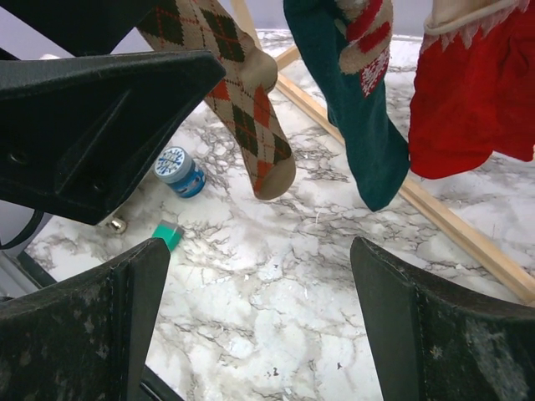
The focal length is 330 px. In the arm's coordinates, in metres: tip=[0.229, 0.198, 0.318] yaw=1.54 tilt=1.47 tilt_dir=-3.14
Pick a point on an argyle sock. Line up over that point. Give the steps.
Argyle sock: at (179, 24)
Spot straight below the gripper: (347, 353)
Error right in the image ≈ -0.052 m
Error up in the image ≈ 0.173 m
Image right, in the arm's axes = (cos(yaw), sin(yaw)) = (cos(1.54), sin(1.54)) = (0.031, 1.000)
Image up, in the arm's axes = (-sin(yaw), cos(yaw)) = (-1.000, 0.031)
Move = error right · image right + error up · image up = -0.052 · (0.031, 1.000) + 0.173 · (-1.000, 0.031) = (-0.175, -0.047) m
Goal = tip + move = (0.229, 0.198) + (-0.175, -0.047) = (0.054, 0.151) m
Distance to move = √((-0.175)² + (-0.047)²) = 0.181 m
Lined up to begin with (within 0.02 m)? 0.181 ≥ 0.02, so no
